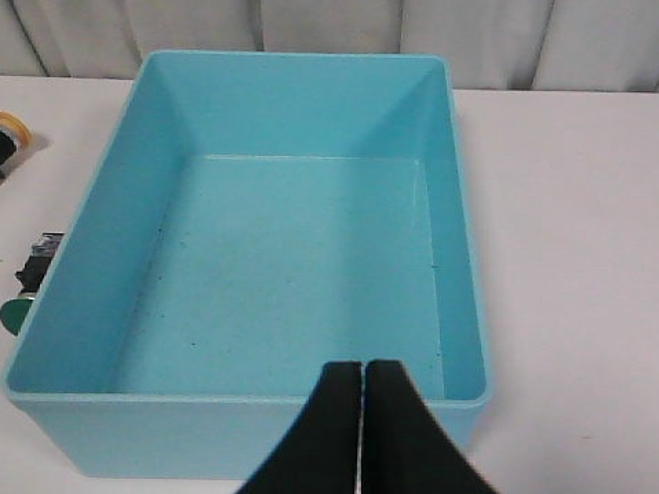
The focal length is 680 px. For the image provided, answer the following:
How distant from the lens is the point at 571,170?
586 millimetres

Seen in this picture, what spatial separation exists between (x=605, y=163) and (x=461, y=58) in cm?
16.5

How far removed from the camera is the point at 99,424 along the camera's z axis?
347mm

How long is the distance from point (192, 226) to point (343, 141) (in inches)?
5.84

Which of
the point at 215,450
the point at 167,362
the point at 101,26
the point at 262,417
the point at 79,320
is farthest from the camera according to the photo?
the point at 101,26

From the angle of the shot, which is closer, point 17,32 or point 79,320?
point 79,320

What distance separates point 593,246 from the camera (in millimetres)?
527

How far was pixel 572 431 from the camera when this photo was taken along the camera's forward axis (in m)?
0.422

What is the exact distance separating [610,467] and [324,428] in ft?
1.233

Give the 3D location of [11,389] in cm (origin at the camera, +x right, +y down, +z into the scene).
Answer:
(-15.1, 6.8, 33.4)

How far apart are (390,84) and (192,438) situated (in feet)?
1.037

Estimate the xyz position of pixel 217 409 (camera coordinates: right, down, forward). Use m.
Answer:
(-0.054, 0.078, 0.331)

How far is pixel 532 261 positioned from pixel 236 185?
25.0 centimetres

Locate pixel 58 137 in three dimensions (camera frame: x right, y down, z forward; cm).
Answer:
(-24.4, -9.9, 63.0)

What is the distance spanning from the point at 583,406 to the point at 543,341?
0.053m

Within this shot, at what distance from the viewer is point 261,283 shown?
500mm

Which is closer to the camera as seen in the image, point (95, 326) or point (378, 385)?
point (378, 385)

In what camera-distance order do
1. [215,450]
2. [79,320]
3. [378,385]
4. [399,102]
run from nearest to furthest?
[378,385]
[215,450]
[79,320]
[399,102]

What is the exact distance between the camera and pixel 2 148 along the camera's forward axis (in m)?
0.580

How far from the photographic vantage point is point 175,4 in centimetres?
61.6

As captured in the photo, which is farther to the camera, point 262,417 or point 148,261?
point 148,261

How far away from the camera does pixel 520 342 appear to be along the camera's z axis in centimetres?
46.6

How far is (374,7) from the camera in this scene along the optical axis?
608 millimetres
